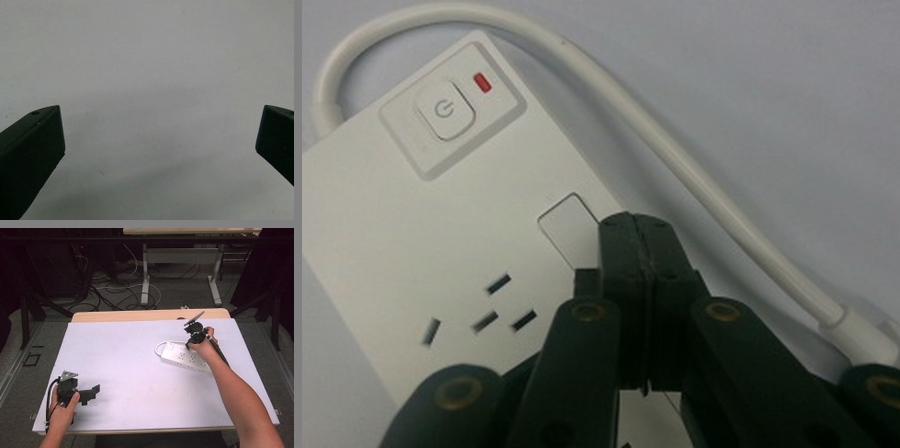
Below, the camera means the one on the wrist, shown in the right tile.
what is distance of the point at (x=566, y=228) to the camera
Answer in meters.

0.117m

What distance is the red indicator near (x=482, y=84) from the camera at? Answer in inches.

4.8in

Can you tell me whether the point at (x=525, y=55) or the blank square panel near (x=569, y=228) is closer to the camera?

The blank square panel near (x=569, y=228)

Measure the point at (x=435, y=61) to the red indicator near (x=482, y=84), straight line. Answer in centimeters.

1.9cm

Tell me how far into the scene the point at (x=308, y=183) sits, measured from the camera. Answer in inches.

4.8in

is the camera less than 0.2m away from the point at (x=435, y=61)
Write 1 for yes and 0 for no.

1

